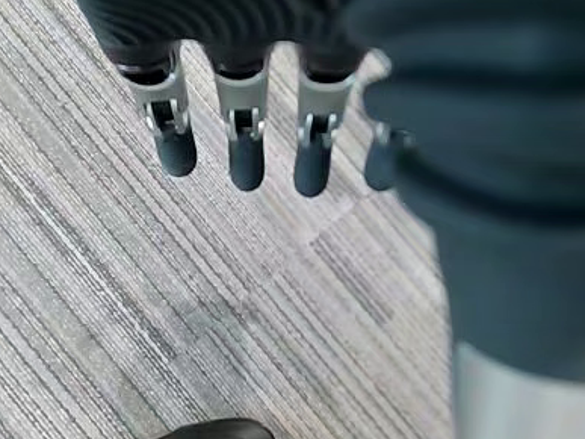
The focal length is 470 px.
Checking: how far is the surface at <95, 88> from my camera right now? around 48.0cm
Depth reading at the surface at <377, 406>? around 44.7cm
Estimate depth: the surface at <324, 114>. around 14.7cm
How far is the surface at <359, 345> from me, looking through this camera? around 45.9cm
